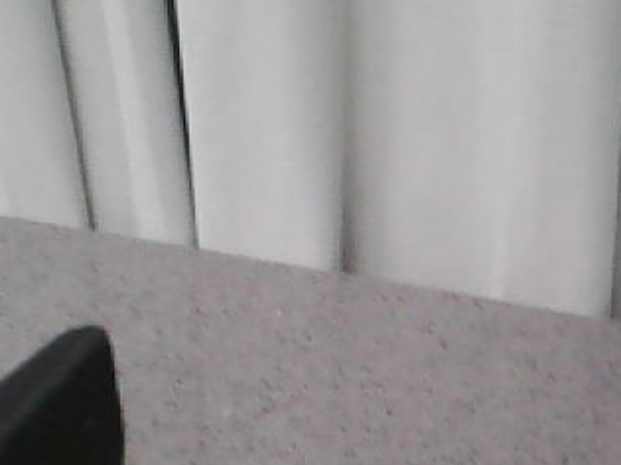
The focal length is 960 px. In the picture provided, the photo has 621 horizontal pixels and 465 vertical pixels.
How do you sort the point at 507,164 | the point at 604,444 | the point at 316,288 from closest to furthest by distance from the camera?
the point at 604,444 < the point at 507,164 < the point at 316,288

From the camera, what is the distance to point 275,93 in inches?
22.45

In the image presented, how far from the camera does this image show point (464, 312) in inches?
22.70

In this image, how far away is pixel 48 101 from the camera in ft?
2.070

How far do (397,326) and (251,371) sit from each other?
0.289 ft

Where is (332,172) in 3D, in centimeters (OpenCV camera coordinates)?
(1.3, -3.7, 59.6)

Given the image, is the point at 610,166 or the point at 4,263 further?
the point at 4,263

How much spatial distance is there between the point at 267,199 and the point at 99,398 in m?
0.497

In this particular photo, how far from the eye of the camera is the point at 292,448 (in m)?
0.484

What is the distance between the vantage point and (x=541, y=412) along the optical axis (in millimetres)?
498

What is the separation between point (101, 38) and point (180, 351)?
197mm

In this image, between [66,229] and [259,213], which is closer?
[259,213]

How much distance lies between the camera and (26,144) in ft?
2.122

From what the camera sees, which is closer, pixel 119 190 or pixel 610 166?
pixel 610 166

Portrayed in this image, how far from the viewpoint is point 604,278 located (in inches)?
22.22

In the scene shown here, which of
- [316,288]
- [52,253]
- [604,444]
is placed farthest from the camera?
[52,253]

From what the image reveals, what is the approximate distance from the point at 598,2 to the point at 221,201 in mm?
266

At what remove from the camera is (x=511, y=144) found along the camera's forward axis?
1.765ft

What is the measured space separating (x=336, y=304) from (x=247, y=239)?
80 mm

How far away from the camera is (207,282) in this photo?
609mm

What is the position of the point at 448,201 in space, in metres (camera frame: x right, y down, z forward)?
(0.084, -0.018, 0.587)

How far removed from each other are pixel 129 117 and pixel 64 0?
0.080 metres

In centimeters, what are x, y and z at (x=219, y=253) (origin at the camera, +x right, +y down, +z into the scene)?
(-5.8, 1.3, 63.8)
